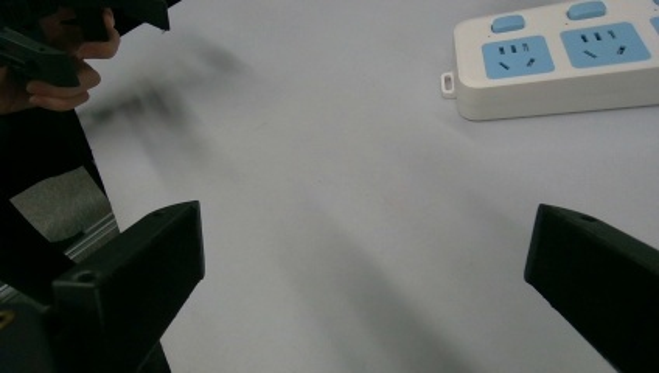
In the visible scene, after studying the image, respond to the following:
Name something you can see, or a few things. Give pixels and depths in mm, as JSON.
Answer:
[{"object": "power strip", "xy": [561, 66], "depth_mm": 180}]

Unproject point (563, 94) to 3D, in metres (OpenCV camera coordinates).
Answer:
(0.130, -0.052, 0.185)

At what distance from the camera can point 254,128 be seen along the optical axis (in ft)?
0.900

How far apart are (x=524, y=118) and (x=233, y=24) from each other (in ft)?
1.080

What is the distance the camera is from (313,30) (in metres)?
0.332

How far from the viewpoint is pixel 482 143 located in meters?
0.203

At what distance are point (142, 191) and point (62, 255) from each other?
317 millimetres

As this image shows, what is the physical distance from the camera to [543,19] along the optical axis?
20.5 cm

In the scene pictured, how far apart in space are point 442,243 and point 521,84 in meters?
0.098

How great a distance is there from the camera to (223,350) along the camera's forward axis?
0.590ft

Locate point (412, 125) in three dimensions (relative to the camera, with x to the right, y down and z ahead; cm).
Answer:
(5.7, -4.2, 22.7)

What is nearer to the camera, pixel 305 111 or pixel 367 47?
pixel 305 111

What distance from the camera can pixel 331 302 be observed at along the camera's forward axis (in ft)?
0.581

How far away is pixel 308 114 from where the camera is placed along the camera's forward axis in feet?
0.865

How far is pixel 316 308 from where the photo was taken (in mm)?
177

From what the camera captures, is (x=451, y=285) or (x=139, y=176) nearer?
(x=451, y=285)

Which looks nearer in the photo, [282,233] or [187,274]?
[187,274]

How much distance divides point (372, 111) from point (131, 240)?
0.201 metres
